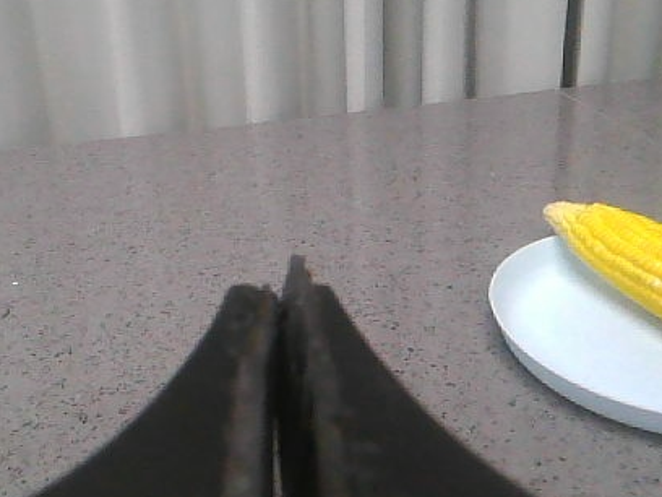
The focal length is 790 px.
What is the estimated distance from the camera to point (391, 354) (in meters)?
0.450

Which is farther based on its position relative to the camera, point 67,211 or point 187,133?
point 187,133

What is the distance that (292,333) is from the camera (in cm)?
10.9

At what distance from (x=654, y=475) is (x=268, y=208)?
1.122 feet

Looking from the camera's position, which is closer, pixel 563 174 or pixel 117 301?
pixel 117 301

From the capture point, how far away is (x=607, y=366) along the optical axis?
432mm

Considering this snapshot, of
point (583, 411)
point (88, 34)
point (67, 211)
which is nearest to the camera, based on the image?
point (583, 411)

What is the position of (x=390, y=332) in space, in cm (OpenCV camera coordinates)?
(3.4, 4.7, 46.9)

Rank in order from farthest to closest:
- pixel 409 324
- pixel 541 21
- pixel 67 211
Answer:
pixel 541 21 > pixel 67 211 > pixel 409 324

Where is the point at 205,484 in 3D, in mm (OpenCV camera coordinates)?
(-11, 20, 69)

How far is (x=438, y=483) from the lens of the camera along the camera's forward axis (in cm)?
7.3

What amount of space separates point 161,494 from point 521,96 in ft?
2.749

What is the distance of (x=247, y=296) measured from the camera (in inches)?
4.53

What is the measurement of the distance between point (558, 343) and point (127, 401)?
232 millimetres

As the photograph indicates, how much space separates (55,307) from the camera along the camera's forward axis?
1.657 feet

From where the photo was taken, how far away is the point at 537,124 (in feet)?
2.545

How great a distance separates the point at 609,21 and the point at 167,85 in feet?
1.580

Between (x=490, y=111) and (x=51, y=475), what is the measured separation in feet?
1.911

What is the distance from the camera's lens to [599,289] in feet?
1.625

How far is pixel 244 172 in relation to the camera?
69.5 centimetres

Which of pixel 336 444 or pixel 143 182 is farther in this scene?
pixel 143 182

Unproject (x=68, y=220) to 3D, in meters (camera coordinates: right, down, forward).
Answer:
(-0.207, -0.022, 0.619)

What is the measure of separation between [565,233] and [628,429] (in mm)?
138
